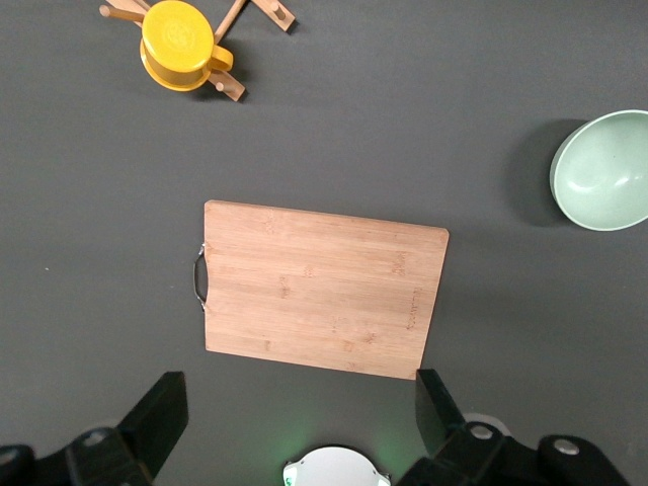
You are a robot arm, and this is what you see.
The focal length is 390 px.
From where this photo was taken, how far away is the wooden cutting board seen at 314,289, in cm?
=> I'd say 55.7 centimetres.
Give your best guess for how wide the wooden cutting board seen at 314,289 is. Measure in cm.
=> 32.3 centimetres
